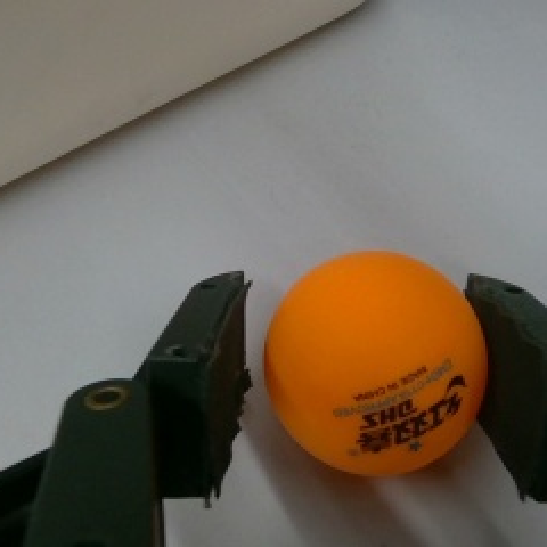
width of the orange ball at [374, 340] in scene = 0.033m.
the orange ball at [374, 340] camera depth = 0.064m.
